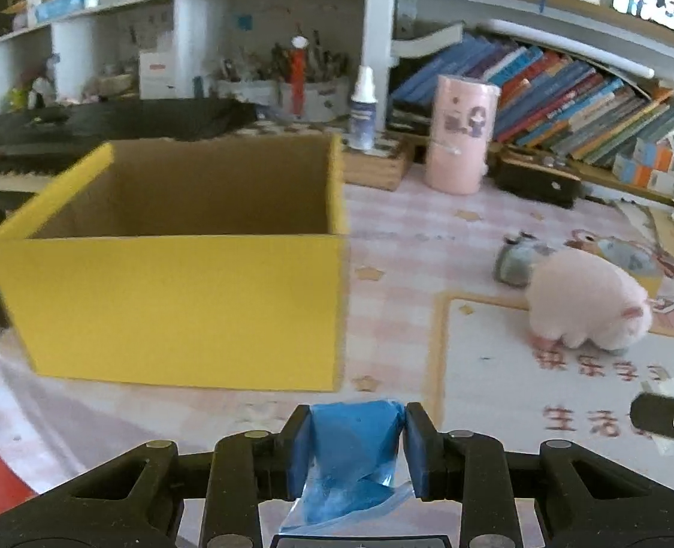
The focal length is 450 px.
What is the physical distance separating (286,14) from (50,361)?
92.5cm

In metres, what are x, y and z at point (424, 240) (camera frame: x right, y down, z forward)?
(0.096, -0.038, 0.489)

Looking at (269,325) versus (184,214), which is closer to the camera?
(269,325)

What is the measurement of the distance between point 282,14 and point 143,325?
91.7 centimetres

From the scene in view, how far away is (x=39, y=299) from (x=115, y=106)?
0.739 meters

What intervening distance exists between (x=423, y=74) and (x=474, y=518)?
2.557 feet

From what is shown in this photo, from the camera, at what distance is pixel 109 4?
2.504ft

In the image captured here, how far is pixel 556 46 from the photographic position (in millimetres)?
619

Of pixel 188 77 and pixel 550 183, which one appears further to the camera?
pixel 188 77

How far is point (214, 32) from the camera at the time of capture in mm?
887

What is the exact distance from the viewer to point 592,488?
0.236 feet

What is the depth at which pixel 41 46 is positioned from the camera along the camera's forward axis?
3.410 ft

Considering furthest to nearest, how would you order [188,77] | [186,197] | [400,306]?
[188,77] → [186,197] → [400,306]

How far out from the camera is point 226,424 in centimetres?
26.8

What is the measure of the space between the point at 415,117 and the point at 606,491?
72.9 centimetres

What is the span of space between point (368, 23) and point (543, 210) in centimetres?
39.2

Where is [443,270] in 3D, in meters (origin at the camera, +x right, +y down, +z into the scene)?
(0.105, -0.004, 0.437)

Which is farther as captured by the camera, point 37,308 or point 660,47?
point 660,47

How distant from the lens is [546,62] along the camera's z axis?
2.131 feet

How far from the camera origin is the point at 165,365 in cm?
27.8

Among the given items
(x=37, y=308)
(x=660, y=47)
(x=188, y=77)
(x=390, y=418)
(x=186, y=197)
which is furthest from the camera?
(x=188, y=77)

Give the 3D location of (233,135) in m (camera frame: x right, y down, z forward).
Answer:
(-0.162, -0.216, 0.665)

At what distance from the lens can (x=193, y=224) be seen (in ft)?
1.486
